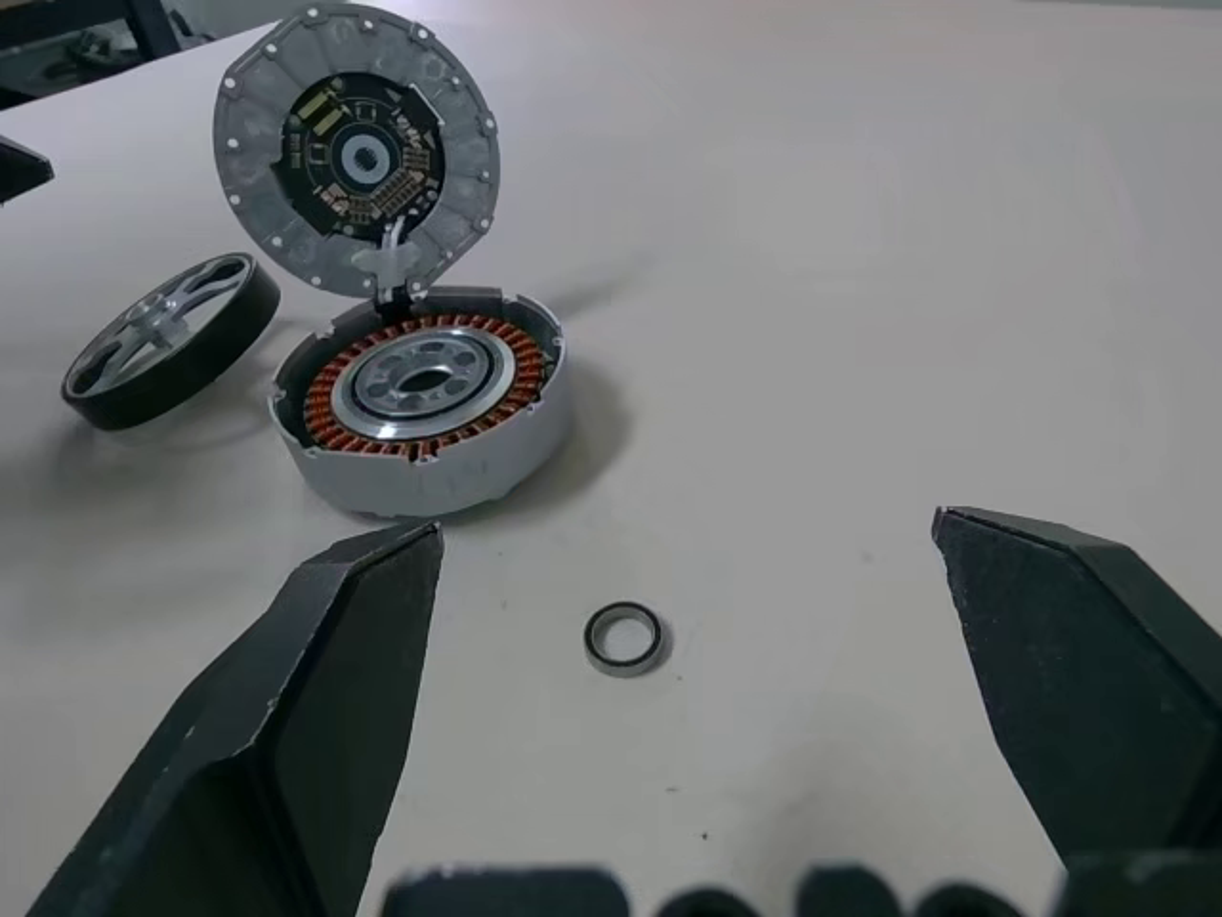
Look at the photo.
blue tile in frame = 0
housing pixel = x=459, y=472
